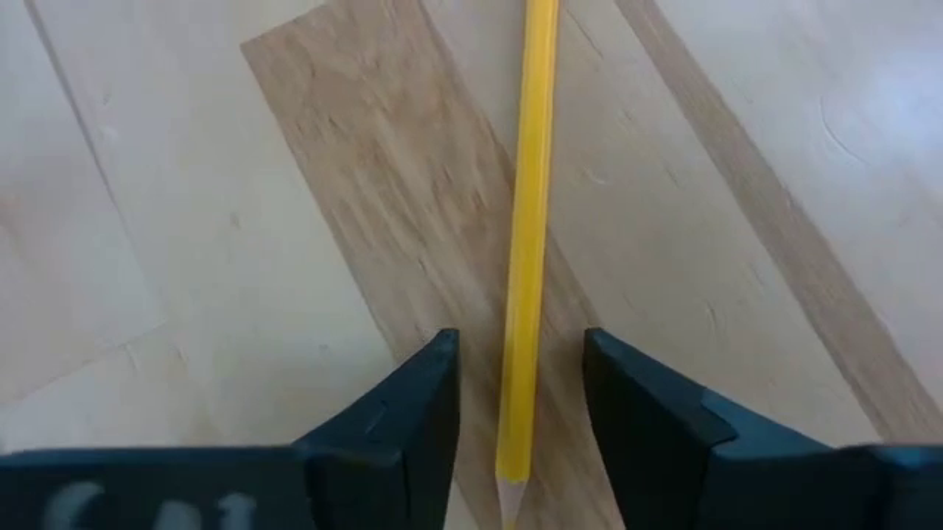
Right now, the yellow pencil is 0.030 m from the gripper tips.
